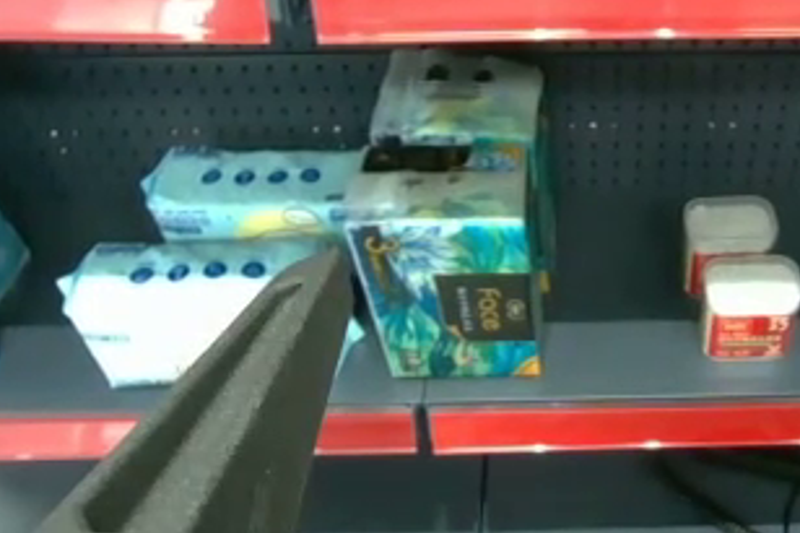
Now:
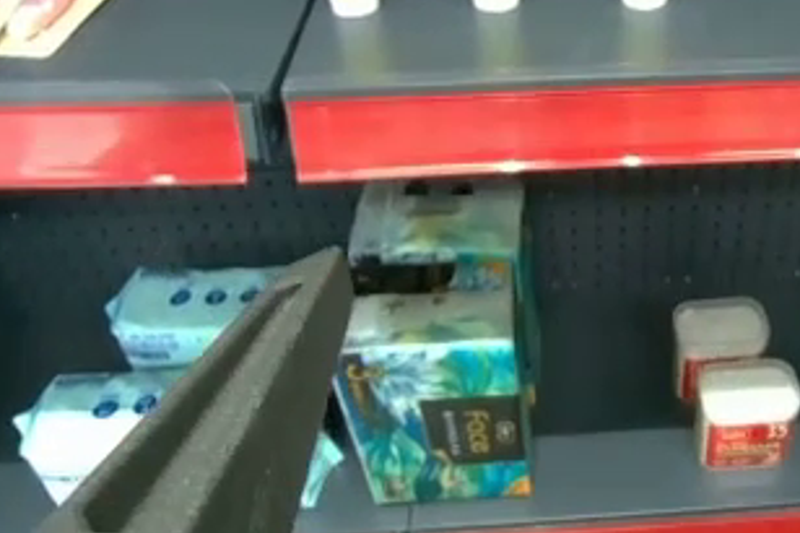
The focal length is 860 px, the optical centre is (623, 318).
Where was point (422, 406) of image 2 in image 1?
[436, 281]
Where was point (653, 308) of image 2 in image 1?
[667, 207]
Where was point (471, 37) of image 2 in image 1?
out of view
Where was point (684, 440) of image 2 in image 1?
[689, 331]
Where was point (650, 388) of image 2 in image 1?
[660, 281]
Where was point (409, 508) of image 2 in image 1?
[423, 382]
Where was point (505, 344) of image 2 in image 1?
[516, 223]
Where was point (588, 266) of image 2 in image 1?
[605, 163]
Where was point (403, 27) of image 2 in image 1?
out of view
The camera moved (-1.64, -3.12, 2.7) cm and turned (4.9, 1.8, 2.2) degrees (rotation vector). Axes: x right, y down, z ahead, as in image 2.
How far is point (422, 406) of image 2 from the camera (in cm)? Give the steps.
In image 1: (436, 281)
Lens distortion: small
Without the rotation = (436, 281) rotated by (-4.9, -1.8, -2.2) degrees = (408, 362)
Shift in y = 362 − 406 = -44 px
Pixels from centre = 362 − 318 = 44 px
Depth = (focal length × move down − pixels from centre × move ahead) ÷ shift = (860 × (-3.12) − 44 × 2.7) ÷ (-44) = (-2683.2 − 118.8) ÷ (-44) = -2802 ÷ (-44) = 63.7 cm
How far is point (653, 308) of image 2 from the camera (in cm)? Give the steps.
In image 1: (667, 207)
Lens distortion: small
Without the rotation = (667, 207) rotated by (-4.9, -1.8, -2.2) degrees = (637, 280)
Shift in y = 280 − 308 = -28 px
Pixels from centre = 280 − 318 = -38 px
Depth = (focal length × move down − pixels from centre × move ahead) ÷ shift = (860 × (-3.12) − (-38) × 2.7) ÷ (-28) = (-2683.2 − (-102.6)) ÷ (-28) = -2580.6 ÷ (-28) = 92.2 cm
